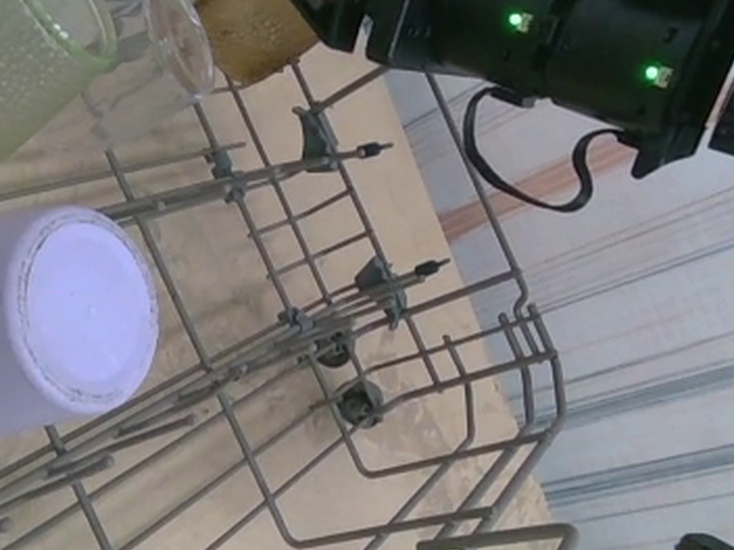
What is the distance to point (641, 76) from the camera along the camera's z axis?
0.320 meters

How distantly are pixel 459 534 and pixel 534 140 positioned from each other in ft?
1.297

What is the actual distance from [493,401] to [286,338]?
336mm

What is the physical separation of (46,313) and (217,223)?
335 mm

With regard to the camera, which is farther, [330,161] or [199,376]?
[330,161]

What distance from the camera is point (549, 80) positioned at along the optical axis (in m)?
0.339

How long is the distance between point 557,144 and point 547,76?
0.499 meters

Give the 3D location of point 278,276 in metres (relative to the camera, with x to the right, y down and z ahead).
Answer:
(-0.063, 0.001, 0.573)

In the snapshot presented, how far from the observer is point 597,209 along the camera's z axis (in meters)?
0.812

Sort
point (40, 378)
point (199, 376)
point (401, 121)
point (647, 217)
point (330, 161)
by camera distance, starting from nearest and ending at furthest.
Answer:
point (40, 378) → point (199, 376) → point (330, 161) → point (647, 217) → point (401, 121)

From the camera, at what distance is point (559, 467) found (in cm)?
85.6

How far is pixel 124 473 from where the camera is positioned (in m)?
0.406

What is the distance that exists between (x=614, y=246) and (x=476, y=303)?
0.485ft

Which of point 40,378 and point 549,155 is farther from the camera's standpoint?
point 549,155

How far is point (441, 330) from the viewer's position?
739 mm

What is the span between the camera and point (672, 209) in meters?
0.780

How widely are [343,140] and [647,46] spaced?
0.419 m

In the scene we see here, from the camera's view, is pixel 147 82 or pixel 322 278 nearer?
pixel 147 82

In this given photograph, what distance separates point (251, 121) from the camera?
55.9 cm

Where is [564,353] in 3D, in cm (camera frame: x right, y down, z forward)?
(19.4, 7.9, 84.2)

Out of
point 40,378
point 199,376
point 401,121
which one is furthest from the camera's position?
point 401,121

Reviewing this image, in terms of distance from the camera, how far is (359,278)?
1.791 ft

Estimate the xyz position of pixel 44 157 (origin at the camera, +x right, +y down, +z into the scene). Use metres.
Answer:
(-0.179, -0.066, 0.435)
